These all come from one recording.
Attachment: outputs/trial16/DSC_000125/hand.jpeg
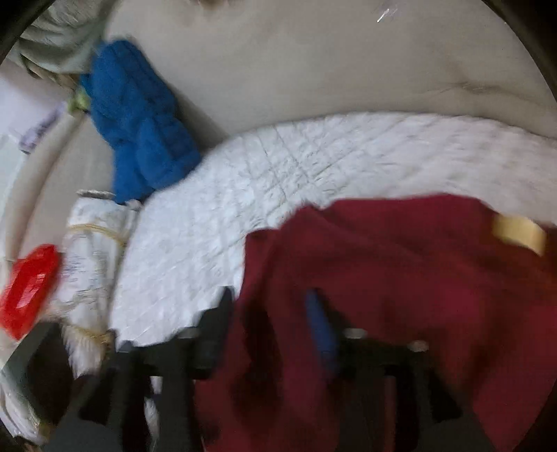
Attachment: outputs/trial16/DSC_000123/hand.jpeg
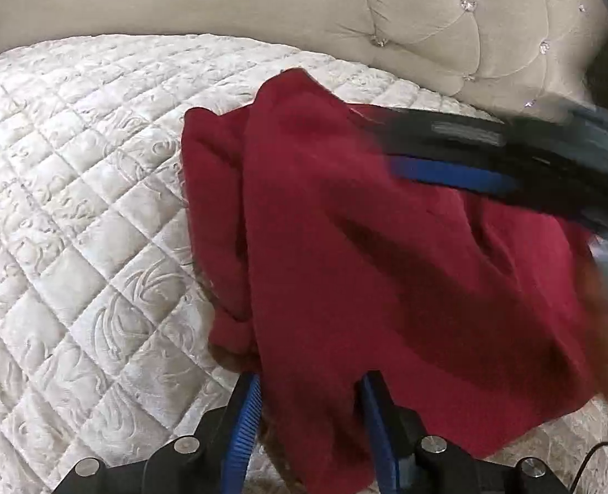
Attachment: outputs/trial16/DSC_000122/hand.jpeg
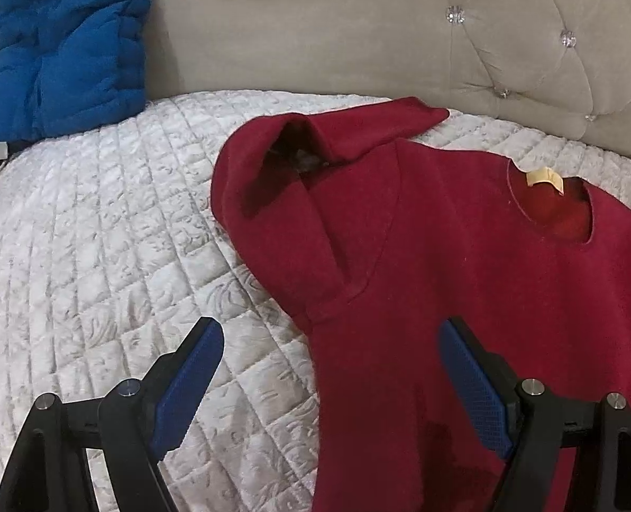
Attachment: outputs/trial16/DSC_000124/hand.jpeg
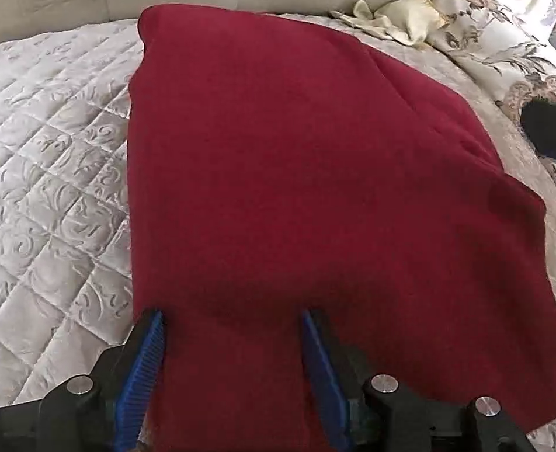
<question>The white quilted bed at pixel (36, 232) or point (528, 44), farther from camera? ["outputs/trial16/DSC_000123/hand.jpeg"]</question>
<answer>Depth comparison of the white quilted bed at pixel (36, 232) and point (528, 44): the farther is point (528, 44).</answer>
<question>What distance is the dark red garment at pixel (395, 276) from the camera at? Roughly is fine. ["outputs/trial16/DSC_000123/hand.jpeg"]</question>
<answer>The camera sees the dark red garment at pixel (395, 276) at a depth of 15 cm.</answer>
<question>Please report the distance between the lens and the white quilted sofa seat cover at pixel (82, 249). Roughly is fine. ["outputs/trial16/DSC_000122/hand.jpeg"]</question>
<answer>The camera sees the white quilted sofa seat cover at pixel (82, 249) at a depth of 23 cm.</answer>
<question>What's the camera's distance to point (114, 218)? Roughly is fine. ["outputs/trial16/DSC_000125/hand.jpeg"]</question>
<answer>From where the picture was taken, point (114, 218) is about 53 cm away.</answer>
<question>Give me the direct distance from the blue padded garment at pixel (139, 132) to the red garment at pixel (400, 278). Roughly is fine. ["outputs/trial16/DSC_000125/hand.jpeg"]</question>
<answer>The blue padded garment at pixel (139, 132) and the red garment at pixel (400, 278) are 57 cm apart.</answer>
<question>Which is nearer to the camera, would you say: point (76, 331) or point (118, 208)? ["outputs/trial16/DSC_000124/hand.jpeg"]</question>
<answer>In the depth comparison of point (76, 331) and point (118, 208), the closer one is point (76, 331).</answer>
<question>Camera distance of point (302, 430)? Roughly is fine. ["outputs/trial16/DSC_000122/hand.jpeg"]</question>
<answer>The distance between the lens and point (302, 430) is 15 cm.</answer>
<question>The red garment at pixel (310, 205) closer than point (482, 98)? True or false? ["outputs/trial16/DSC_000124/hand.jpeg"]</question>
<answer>true</answer>
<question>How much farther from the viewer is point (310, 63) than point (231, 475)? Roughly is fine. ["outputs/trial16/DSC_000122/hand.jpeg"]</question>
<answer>The difference in camera distance, point (310, 63) minus point (231, 475), is 25 cm.</answer>
